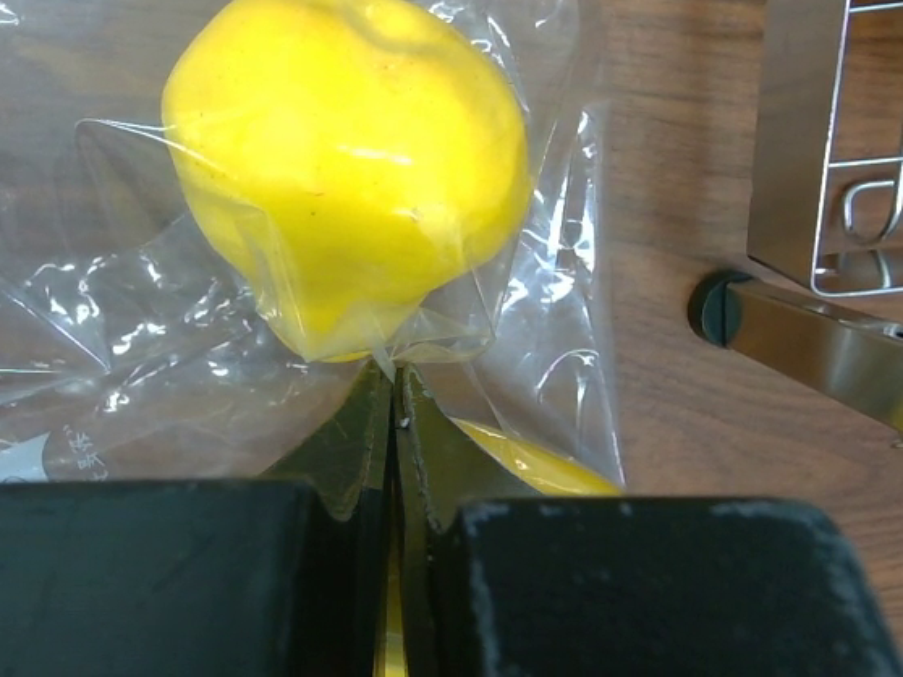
How much jaw opening does the yellow fake fruit @ 347,138 require? Approx. 69 millimeters.
camera to the yellow fake fruit @ 347,138 distance pls Approx. 118 millimeters.
